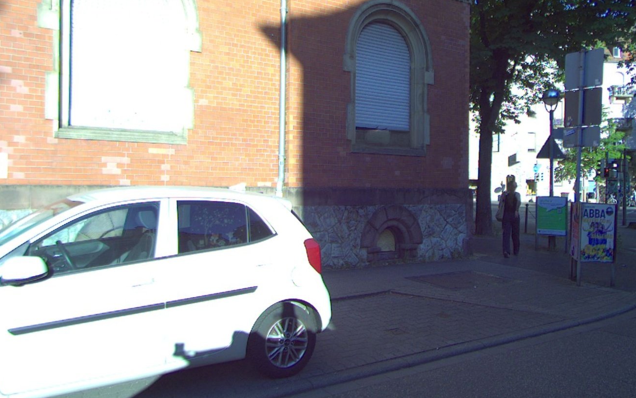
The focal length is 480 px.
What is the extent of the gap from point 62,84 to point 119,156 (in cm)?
118

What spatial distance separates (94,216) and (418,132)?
23.7 ft

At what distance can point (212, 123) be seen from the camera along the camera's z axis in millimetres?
7423

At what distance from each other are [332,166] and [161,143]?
295 centimetres

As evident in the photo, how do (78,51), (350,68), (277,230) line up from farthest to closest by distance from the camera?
1. (350,68)
2. (78,51)
3. (277,230)

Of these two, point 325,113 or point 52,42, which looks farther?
point 325,113

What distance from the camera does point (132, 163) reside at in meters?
6.78

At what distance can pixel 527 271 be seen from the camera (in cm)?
834

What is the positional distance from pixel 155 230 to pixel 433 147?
7262 millimetres

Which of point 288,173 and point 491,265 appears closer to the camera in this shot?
point 288,173

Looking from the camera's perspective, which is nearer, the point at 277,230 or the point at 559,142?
the point at 277,230

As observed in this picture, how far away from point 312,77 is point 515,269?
15.6 feet

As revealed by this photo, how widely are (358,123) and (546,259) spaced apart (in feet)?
15.4

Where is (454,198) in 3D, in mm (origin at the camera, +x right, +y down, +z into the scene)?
(2815, -23, 9973)

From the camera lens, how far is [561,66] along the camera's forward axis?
8.20 metres

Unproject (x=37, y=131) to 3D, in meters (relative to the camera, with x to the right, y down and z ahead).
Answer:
(-3.67, -0.85, 6.16)

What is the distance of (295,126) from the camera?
26.2ft

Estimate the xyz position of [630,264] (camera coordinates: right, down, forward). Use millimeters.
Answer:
(6119, 1223, 9619)

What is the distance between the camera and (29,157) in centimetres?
615

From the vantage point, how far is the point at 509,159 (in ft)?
169

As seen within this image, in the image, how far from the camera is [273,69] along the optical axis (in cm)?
789

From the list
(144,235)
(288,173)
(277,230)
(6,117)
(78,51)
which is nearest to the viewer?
(144,235)

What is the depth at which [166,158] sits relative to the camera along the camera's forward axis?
710 centimetres
